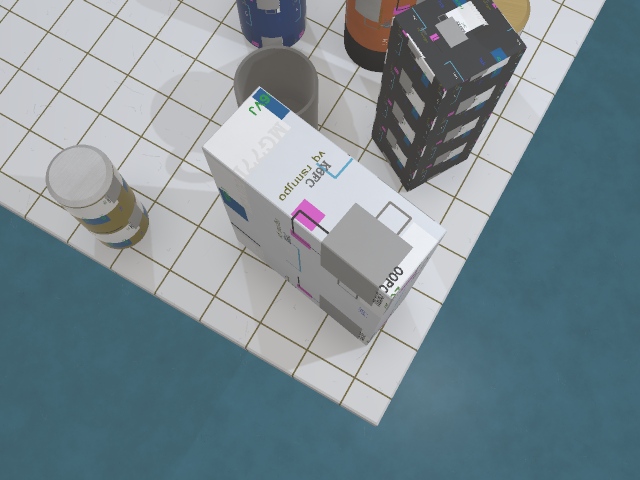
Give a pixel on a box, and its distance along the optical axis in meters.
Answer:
(319,215), 0.449 meters

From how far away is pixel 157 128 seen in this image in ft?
2.33

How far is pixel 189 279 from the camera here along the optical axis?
668 millimetres

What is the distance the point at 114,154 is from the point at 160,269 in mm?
129

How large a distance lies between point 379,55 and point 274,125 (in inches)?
10.61

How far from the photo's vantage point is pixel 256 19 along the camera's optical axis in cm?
67.8

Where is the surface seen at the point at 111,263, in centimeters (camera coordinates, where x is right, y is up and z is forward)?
(-19.9, -2.2, 67.1)

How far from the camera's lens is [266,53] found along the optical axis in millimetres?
630

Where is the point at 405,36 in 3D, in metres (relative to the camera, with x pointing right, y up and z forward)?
(0.061, 0.146, 0.505)

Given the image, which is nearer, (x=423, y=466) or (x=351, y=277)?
(x=351, y=277)

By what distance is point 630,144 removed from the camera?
4.921 feet

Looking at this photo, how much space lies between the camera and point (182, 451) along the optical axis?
4.341 feet

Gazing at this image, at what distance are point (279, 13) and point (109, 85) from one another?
195 millimetres

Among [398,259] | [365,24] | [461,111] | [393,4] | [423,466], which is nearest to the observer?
[398,259]

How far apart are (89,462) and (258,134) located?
1056 mm

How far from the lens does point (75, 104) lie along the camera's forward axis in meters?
0.72

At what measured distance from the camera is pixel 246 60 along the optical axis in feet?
2.04
